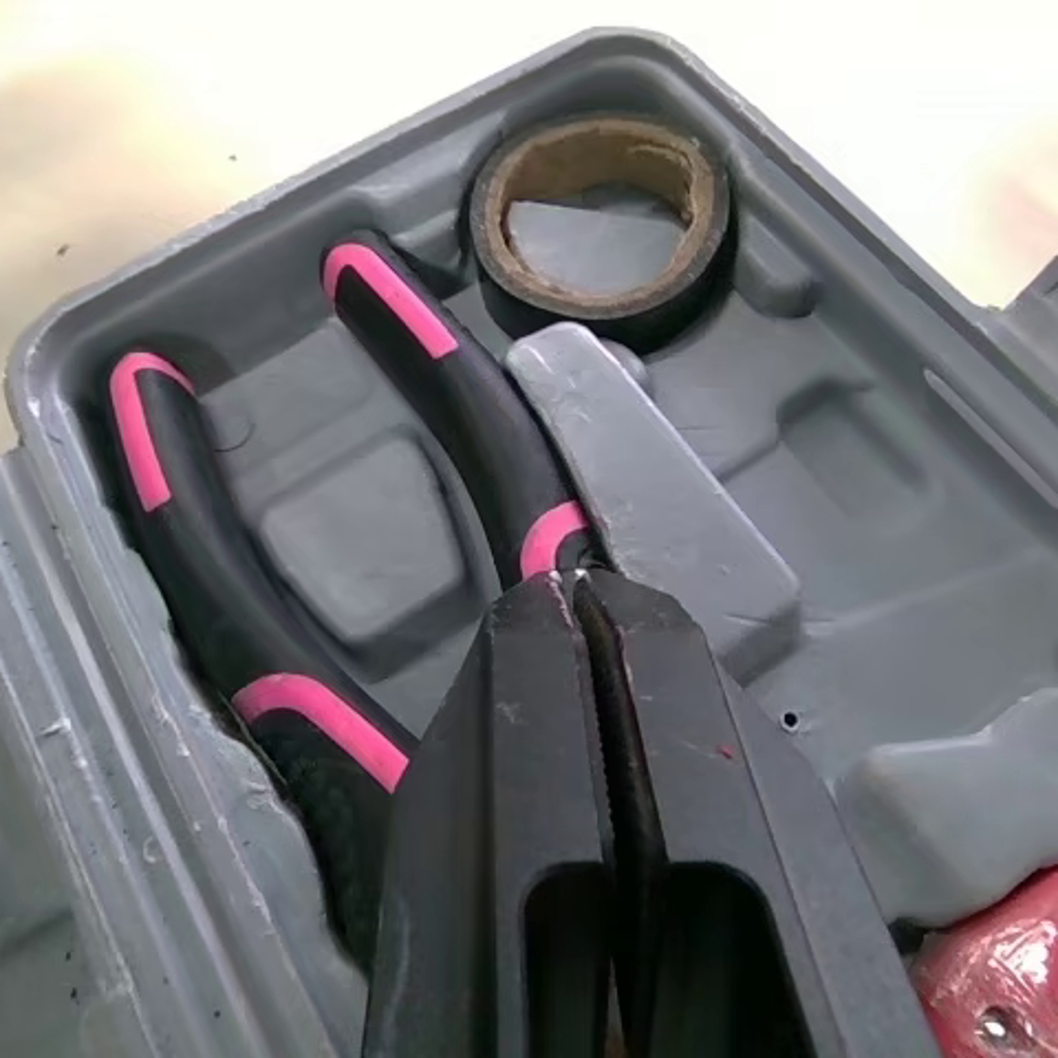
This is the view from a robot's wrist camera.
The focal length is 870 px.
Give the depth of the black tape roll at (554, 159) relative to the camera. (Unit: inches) Around 5.6 in.
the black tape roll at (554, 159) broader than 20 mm Yes.
